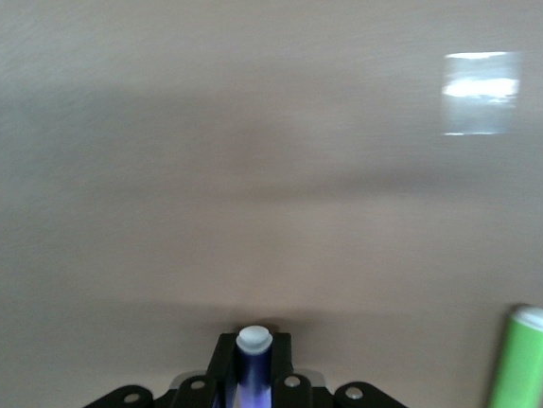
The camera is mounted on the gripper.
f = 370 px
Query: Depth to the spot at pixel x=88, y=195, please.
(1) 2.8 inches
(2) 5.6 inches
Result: 2
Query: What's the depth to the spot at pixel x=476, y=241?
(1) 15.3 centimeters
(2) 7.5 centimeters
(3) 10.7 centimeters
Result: 1
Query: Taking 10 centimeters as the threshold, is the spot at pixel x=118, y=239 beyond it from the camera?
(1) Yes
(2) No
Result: 1
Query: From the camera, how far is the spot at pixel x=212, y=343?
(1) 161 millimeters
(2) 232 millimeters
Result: 1
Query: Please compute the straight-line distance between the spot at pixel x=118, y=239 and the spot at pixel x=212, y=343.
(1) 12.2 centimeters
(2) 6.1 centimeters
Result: 2
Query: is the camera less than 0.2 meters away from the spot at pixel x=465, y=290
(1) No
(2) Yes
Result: 2
